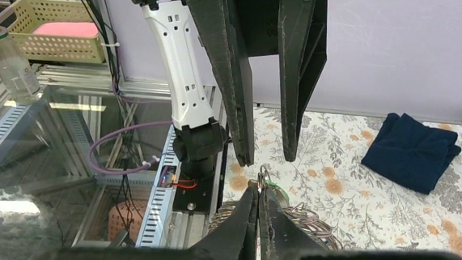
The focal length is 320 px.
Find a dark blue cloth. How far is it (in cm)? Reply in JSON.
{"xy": [410, 153], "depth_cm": 71.8}
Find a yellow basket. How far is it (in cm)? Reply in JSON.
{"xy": [33, 12], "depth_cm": 98.9}
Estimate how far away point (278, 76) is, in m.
0.844
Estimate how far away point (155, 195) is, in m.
0.616
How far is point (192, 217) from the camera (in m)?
0.592
